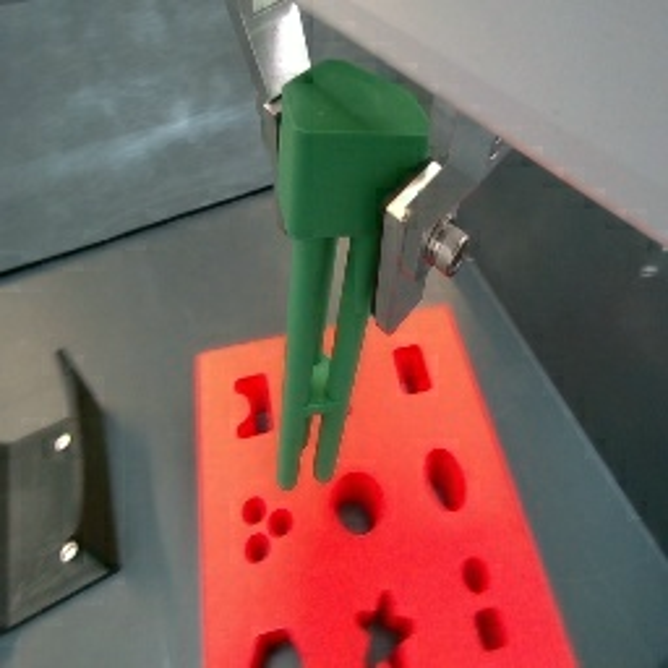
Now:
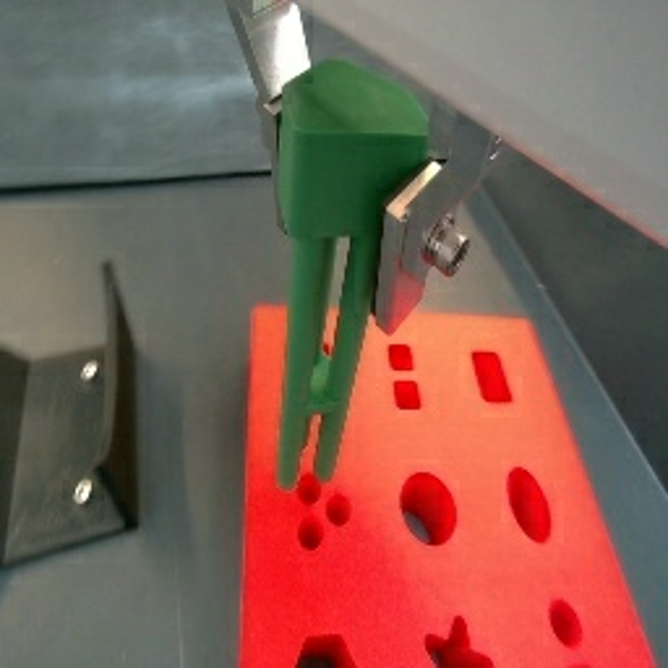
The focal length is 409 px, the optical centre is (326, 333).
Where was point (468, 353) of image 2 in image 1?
[392, 353]
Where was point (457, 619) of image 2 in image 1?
[384, 593]
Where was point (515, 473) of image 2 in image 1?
[433, 453]
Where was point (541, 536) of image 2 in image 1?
[456, 504]
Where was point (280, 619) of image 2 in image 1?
[236, 626]
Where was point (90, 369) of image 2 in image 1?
[62, 440]
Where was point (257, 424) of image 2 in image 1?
[206, 462]
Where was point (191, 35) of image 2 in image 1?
[117, 97]
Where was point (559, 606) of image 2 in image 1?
[471, 562]
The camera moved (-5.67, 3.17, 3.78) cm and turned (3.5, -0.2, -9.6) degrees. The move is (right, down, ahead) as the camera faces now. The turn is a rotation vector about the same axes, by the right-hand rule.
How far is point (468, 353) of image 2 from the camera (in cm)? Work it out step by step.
Match in image 1: (392, 353)
Lens distortion: small
With the camera's turn undone = (392, 353) rotated by (-3.5, 0.2, 9.6) degrees = (387, 389)
Parallax in x = 387 − 468 = -81 px
Pixels from centre = 387 − 326 = 61 px
Depth = (focal length × move right − pixels from centre × move ahead) / parallax = (409 × (-5.67) − 61 × 3.78) / (-81) = (-2319.03 − 230.58) / (-81) = -2549.61 / (-81) = 31.5 cm
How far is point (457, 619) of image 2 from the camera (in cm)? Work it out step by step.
Match in image 1: (384, 593)
Lens distortion: small, but non-square pixels can throw off triangulation
Depth by eye ≈ 22.7 cm
